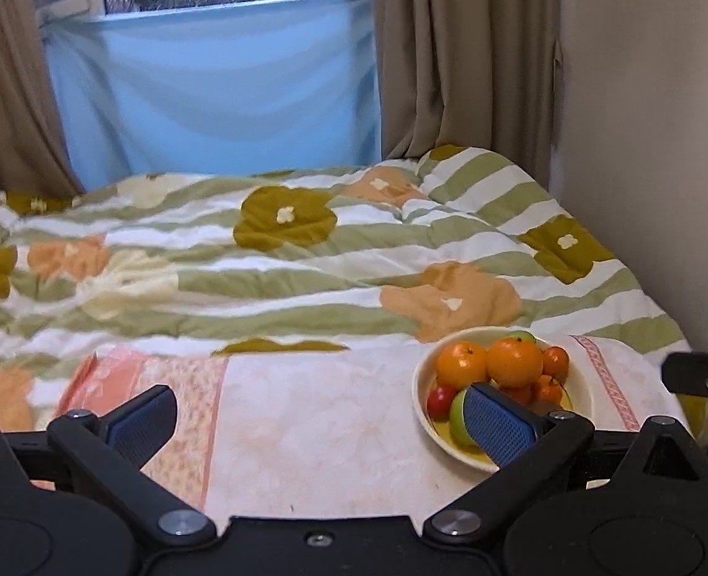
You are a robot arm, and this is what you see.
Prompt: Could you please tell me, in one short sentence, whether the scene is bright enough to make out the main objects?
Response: Yes, the lighting is soft but bright enough to see the main objects clearly.

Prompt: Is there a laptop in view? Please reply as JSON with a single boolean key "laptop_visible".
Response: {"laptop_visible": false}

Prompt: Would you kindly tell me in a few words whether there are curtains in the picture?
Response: Yes, brownish curtains.

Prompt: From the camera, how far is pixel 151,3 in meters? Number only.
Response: 1.234

